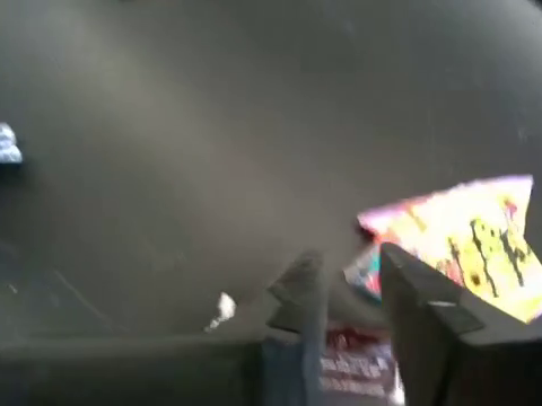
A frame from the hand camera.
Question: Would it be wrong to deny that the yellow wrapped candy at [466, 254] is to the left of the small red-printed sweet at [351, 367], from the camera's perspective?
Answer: no

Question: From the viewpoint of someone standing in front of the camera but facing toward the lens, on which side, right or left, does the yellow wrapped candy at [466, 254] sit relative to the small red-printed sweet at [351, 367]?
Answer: left

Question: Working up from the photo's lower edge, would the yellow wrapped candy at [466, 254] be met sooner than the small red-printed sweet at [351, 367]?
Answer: no

